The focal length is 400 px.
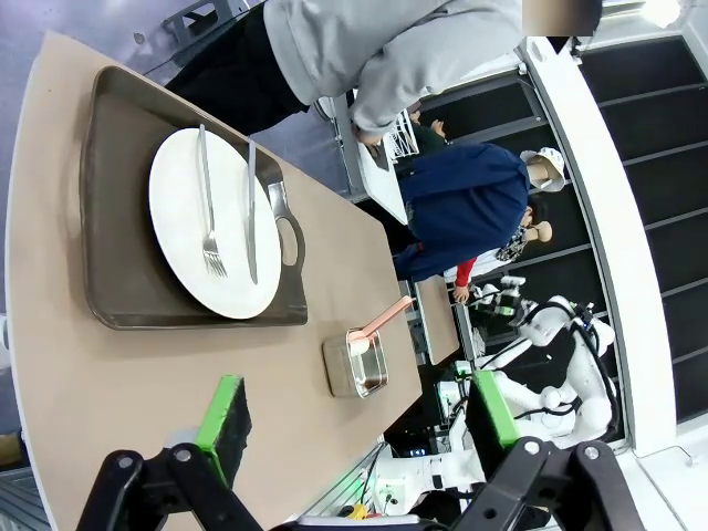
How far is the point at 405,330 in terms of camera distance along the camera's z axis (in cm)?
125.4

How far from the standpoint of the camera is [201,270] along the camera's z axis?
442mm

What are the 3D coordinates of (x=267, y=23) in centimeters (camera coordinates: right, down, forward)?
(-21.3, -61.2, 84.7)

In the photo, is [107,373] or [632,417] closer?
[107,373]

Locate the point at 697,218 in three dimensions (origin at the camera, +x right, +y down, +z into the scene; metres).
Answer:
(3.548, -0.549, 3.024)

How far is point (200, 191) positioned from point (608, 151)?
4.22m

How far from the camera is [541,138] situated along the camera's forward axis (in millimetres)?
3816

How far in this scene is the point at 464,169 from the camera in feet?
6.12

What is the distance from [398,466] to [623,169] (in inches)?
150.22

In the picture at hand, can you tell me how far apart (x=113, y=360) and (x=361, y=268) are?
744 mm

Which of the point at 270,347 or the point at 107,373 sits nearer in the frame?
the point at 107,373

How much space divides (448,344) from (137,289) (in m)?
2.44

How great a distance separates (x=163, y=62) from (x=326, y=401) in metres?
1.69

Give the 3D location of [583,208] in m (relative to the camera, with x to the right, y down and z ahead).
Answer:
(2.360, -0.648, 3.629)

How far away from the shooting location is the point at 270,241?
59.0 cm

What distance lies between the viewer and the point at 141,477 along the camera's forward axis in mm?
85

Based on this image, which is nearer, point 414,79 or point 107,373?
point 107,373

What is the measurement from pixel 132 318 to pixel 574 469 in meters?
0.37

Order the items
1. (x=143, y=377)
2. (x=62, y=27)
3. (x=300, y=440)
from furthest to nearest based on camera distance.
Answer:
(x=62, y=27), (x=300, y=440), (x=143, y=377)

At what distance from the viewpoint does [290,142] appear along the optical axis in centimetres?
242.0

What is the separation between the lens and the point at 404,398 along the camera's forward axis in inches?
41.73

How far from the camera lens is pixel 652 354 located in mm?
3256

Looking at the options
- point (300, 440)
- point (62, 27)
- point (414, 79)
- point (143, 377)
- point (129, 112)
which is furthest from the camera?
point (62, 27)
